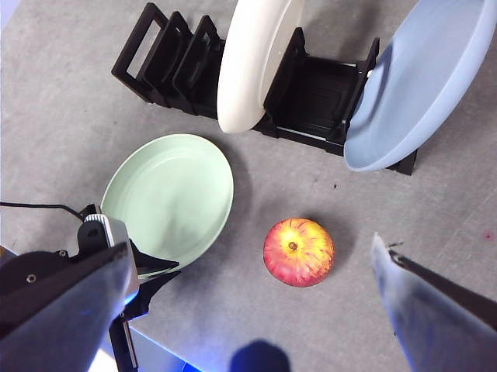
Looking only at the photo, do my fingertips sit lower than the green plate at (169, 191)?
Yes.
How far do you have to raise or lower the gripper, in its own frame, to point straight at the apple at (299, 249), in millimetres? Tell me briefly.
The gripper should go 112 mm down.
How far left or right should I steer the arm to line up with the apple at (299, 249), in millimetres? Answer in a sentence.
The lateral shift required before the jaws line up with the apple at (299, 249) is 45 mm right.
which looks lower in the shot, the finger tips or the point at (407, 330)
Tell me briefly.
In the shot, the point at (407, 330) appears lower than the finger tips.
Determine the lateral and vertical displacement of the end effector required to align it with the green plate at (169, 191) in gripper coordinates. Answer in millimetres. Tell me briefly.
Go 117 mm left and 112 mm down.
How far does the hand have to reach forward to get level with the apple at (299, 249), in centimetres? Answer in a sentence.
The apple at (299, 249) lies ahead of the gripper tips, along the gripper axis, by 18.2 cm.
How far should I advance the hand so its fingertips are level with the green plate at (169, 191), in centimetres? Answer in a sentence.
The fingertips would draw level with the green plate at (169, 191) after a forward move of 33.4 cm.
